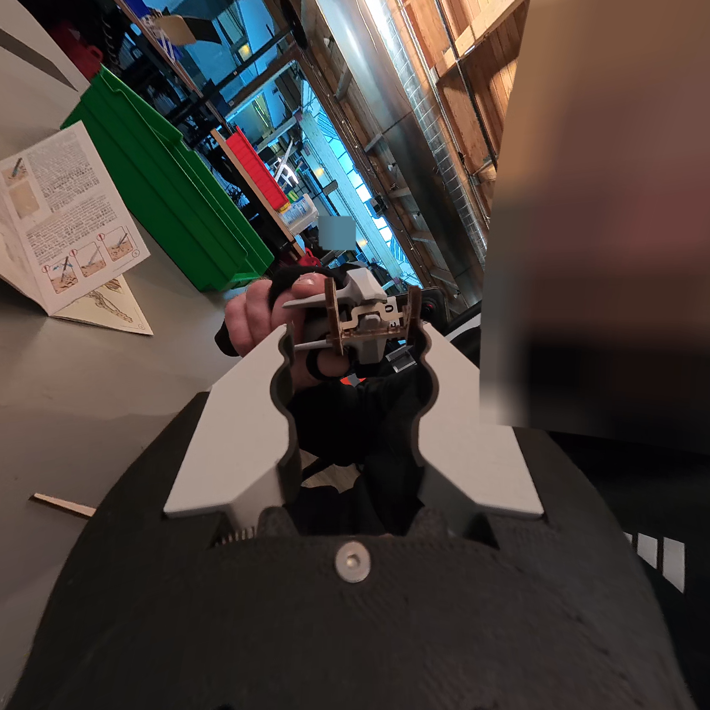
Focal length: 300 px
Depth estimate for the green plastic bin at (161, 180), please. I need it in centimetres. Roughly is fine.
~42 centimetres
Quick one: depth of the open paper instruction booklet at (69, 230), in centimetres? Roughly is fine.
~24 centimetres
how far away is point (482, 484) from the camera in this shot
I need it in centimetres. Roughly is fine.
~6 centimetres
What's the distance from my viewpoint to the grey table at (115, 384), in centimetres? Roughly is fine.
~24 centimetres
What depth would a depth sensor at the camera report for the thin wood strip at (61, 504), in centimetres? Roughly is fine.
~16 centimetres
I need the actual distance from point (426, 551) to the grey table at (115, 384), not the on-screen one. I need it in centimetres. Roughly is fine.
~28 centimetres
